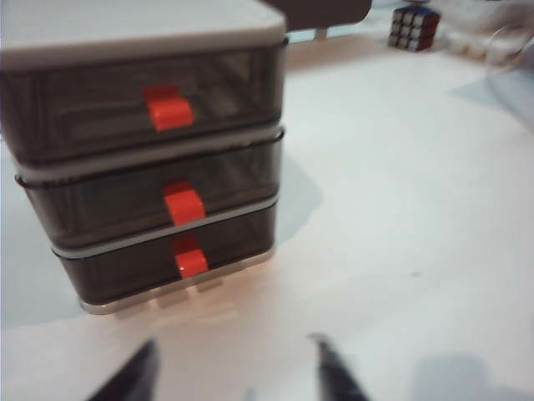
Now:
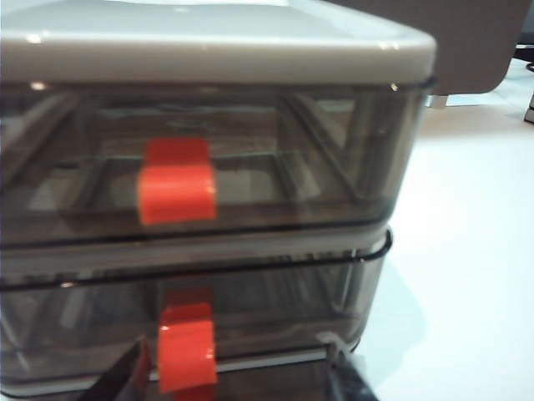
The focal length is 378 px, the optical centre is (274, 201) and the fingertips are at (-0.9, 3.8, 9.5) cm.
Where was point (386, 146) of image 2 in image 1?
[272, 77]
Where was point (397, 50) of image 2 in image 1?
[267, 26]
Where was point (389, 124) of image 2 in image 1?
[269, 65]
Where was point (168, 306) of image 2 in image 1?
[166, 187]
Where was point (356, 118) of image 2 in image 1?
[252, 63]
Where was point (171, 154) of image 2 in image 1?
[160, 93]
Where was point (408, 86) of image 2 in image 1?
[275, 45]
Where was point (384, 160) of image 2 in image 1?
[272, 85]
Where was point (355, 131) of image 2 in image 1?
[254, 70]
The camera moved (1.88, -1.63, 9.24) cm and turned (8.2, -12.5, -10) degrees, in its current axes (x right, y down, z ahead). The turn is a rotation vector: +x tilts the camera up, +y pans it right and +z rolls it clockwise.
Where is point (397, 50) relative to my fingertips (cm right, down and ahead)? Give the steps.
In image 1: (267, 26)
Lens distortion: small
With the camera's turn undone = (267, 26) rotated by (-8.2, 12.5, 10) degrees = (374, 93)
Shift in y = 93 - 50 = 43 px
Pixels from centre = 93 - 201 = -108 px
Depth = (focal length * move down - pixels from centre * move ahead) / shift = (378 * (-1.63) - (-108) * 9.24) / 43 = (-616.14 - (-997.92)) / 43 = 381.78 / 43 = 8.9 cm
Right of the camera = (x - centre x) * depth / focal length = (397 - 274) * 8.9 / 378 = 2.9 cm
Down from the camera = (y - centre y) * depth / focal length = (50 - 201) * 8.9 / 378 = -3.6 cm
Offset = (right, down, depth) - fingertips = (2.9, -3.6, 8.9) - (-0.9, 3.8, 9.5) = (3.8, -7.4, -0.6) cm
Between the fingers? no
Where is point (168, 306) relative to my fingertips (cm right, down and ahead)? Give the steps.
In image 1: (166, 187)
Lens distortion: small
With the camera's turn undone = (166, 187) rotated by (-8.2, 12.5, 10) degrees = (250, 230)
Shift in x = 250 - 168 = 82 px
Pixels from centre = 250 - 274 = -24 px
Depth = (focal length * move right - pixels from centre * move ahead) / shift = (378 * 1.88 - (-24) * 9.24) / 82 = (710.64 - (-221.76)) / 82 = 932.4 / 82 = 11.4 cm
Right of the camera = (x - centre x) * depth / focal length = (168 - 274) * 11.4 / 378 = -3.2 cm
Down from the camera = (y - centre y) * depth / focal length = (306 - 201) * 11.4 / 378 = 3.2 cm
Offset = (right, down, depth) - fingertips = (-3.2, 3.2, 11.4) - (-0.9, 3.8, 9.5) = (-2.3, -0.6, 1.9) cm
Between the fingers? no
